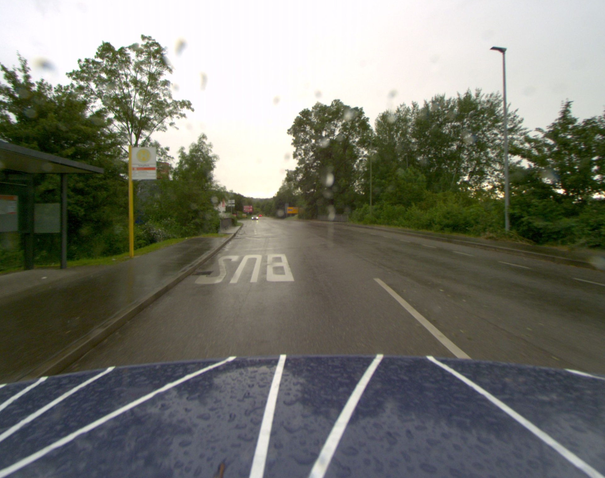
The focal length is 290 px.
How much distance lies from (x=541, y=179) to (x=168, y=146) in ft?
82.1

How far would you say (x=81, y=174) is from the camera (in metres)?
5.84

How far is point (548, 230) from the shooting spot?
431 inches

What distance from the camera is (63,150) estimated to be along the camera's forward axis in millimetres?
9722

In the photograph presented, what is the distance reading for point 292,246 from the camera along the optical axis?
539 inches

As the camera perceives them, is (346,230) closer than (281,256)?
No

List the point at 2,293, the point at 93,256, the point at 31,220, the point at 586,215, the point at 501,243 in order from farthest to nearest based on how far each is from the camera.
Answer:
the point at 501,243, the point at 93,256, the point at 586,215, the point at 31,220, the point at 2,293

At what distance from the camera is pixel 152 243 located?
14547 mm

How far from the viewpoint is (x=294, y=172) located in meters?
52.4

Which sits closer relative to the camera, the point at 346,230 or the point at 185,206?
the point at 185,206

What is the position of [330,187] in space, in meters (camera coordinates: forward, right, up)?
(47.13, 4.42, 8.63)

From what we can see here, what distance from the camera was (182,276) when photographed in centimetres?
689

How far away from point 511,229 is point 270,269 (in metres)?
10.4

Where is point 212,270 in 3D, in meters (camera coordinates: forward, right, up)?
(8.18, -2.61, -0.90)

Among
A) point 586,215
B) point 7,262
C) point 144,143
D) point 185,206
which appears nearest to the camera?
point 7,262

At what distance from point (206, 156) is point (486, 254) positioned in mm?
17345

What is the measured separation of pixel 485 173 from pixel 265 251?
33.2 m

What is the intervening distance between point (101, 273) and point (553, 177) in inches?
640

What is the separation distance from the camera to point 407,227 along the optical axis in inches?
847

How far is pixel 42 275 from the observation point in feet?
21.8

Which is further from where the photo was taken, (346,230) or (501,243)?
(346,230)

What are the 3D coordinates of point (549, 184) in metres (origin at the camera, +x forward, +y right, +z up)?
(13.54, 11.08, 2.50)

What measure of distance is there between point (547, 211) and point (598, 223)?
189 cm
